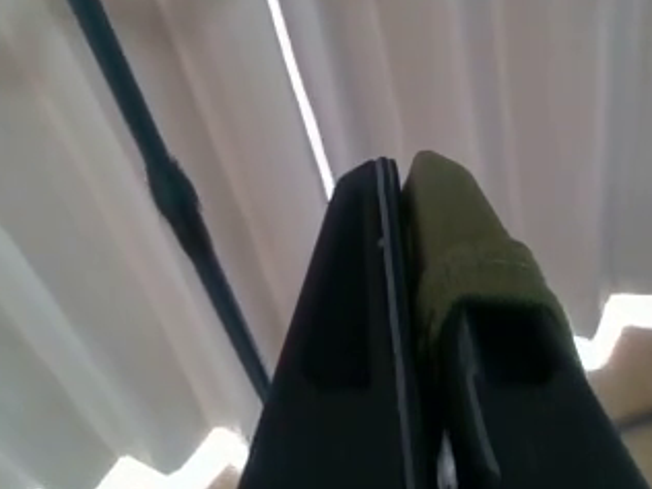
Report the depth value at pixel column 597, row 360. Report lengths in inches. 49.4
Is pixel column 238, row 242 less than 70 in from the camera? yes
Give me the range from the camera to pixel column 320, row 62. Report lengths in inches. 29.4
